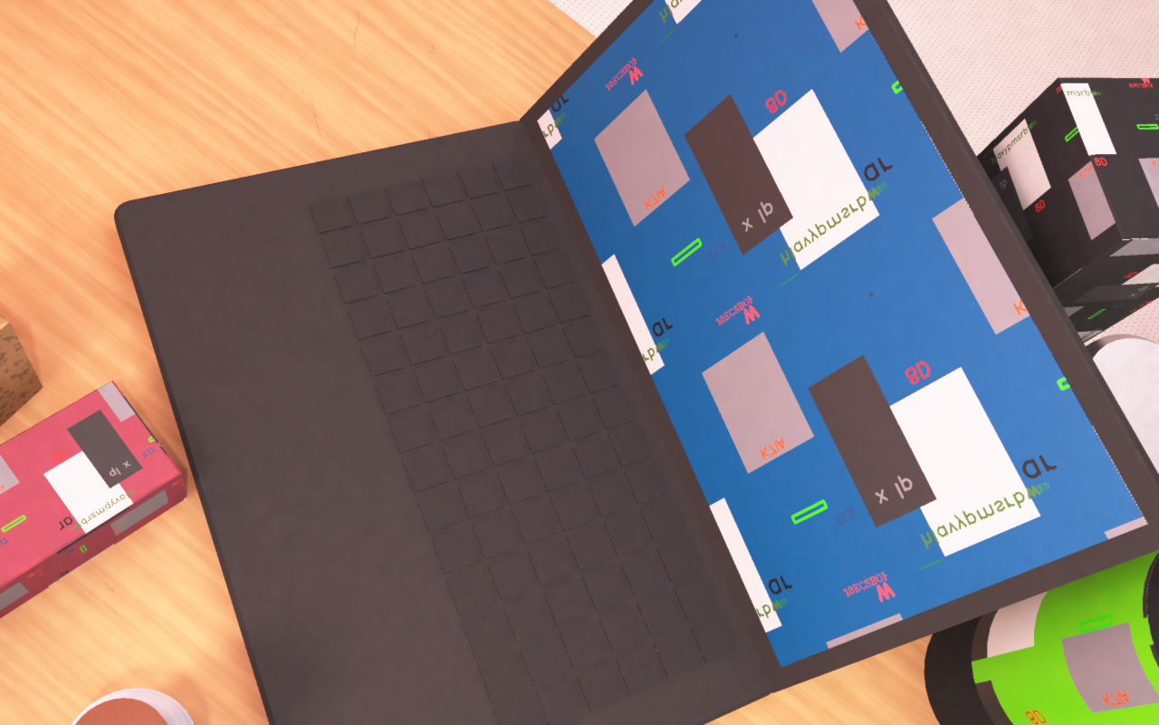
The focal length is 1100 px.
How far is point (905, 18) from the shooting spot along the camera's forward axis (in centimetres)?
199.2

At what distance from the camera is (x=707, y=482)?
1.659 feet

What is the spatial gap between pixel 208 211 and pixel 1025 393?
36.0 cm

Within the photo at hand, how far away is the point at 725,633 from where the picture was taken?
19.39 inches

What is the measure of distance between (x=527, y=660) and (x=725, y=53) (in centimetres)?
27.5

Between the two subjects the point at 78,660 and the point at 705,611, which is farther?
the point at 705,611

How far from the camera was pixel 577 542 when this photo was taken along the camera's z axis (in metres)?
0.491

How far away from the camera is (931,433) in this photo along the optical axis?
427 millimetres

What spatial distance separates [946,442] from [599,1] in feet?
5.061

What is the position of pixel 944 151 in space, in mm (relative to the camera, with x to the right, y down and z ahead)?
(138, -79, 415)

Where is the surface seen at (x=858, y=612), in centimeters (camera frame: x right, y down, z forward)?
(11.5, 10.3, 45.5)

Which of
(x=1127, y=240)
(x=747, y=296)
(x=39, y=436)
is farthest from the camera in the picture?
(x=747, y=296)

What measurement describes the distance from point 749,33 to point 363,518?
26.5 cm

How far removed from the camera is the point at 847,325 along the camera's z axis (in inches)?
17.67

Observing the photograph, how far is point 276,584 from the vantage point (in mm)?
453

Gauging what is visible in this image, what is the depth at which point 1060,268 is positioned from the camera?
0.420 meters

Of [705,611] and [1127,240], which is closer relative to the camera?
[1127,240]

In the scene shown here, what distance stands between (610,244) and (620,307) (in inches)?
1.23

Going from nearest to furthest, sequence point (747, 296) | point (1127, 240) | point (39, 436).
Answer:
point (1127, 240), point (39, 436), point (747, 296)

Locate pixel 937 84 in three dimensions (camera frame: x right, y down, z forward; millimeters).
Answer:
(633, -491, 1948)

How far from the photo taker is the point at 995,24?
204.7 centimetres

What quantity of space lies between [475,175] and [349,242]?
75 millimetres
